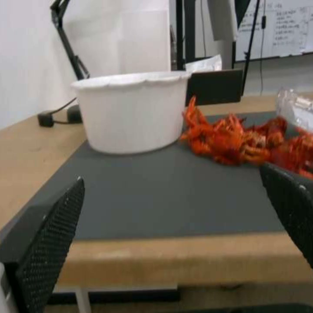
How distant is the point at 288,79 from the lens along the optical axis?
2635 mm

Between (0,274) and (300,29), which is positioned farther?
(300,29)

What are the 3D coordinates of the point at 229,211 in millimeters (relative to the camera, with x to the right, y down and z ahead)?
(71, 40, 207)

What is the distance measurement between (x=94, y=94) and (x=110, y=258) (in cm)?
20.6

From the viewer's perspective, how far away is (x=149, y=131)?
339mm

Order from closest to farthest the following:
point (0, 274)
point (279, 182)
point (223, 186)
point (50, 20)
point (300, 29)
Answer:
point (0, 274) < point (279, 182) < point (223, 186) < point (50, 20) < point (300, 29)

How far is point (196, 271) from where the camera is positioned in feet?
0.552

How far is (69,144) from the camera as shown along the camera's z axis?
431mm

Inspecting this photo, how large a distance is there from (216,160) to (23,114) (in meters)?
0.796

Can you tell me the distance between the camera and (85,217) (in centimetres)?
21.8

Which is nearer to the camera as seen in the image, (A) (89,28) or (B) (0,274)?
(B) (0,274)

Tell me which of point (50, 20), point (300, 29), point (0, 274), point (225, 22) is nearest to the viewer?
point (0, 274)

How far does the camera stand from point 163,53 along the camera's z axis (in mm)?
713

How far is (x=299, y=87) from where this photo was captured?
2.650 m

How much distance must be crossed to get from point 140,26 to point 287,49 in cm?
232.4

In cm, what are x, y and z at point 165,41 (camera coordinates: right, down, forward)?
(3.1, -28.8, 70.4)

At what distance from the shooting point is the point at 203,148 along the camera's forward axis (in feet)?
1.041

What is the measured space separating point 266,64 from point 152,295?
2.479 m

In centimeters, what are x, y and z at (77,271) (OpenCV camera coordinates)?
(-6.6, 7.2, 17.4)

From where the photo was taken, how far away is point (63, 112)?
0.739 metres

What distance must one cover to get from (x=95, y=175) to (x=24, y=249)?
231 millimetres

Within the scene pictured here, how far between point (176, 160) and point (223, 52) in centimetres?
257.6

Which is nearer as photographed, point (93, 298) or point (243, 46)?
point (93, 298)
